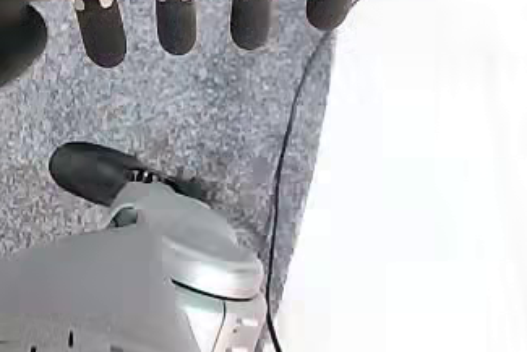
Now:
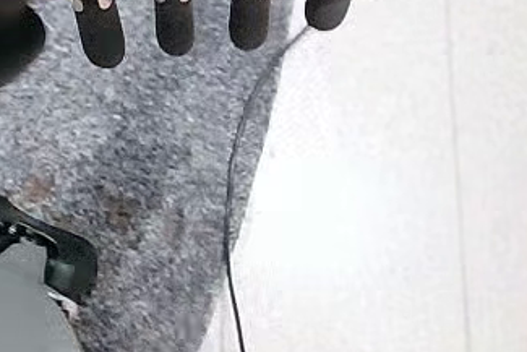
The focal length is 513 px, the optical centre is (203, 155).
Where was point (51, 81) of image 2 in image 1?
[157, 65]
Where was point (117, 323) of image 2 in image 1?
hidden
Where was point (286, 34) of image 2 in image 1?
hidden
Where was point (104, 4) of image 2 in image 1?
on the gripper
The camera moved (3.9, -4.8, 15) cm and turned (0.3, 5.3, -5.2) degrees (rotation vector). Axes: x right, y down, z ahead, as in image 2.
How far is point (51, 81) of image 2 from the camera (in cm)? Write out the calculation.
Match in image 1: (157, 65)
Lens distortion: small
Corrected for the turn = (157, 65) rotated by (-0.3, -5.3, 5.2) degrees = (117, 61)
Disparity in x = 117 − 51 = 66 px
Pixels from centre = 117 − 203 = -86 px
Depth = (focal length × move right − pixels from centre × move ahead) ÷ disparity = (513 × 3.9 − (-86) × 15) ÷ 66 = (2000.7 − (-1290)) ÷ 66 = 3290.7 ÷ 66 = 49.9 cm
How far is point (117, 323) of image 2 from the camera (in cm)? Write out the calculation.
Match in image 1: hidden, so can't triangulate
Depth by eye ≈ 51.8 cm
